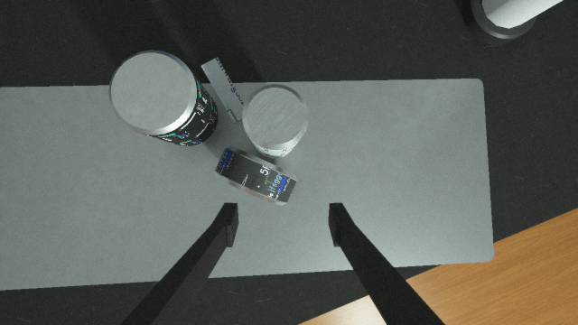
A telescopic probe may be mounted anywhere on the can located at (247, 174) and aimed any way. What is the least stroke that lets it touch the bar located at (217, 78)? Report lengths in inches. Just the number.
1.5

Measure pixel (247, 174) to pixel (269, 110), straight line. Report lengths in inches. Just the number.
2.9

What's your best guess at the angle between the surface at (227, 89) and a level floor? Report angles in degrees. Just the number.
0

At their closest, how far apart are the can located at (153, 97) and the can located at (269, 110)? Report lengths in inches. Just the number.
1.8

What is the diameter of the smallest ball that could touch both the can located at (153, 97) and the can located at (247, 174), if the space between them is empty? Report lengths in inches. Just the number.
1.2

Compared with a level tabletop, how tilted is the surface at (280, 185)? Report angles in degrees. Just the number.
40

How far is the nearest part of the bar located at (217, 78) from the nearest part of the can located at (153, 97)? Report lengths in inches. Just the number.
0.3

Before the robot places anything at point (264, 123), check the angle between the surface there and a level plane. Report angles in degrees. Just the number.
0

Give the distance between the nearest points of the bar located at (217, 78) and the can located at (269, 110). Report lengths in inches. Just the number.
0.6

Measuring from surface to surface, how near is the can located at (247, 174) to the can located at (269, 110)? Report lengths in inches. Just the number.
0.3

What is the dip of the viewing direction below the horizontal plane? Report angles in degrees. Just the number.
86

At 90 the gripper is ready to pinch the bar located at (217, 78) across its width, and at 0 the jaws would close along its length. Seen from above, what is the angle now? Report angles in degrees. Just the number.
60

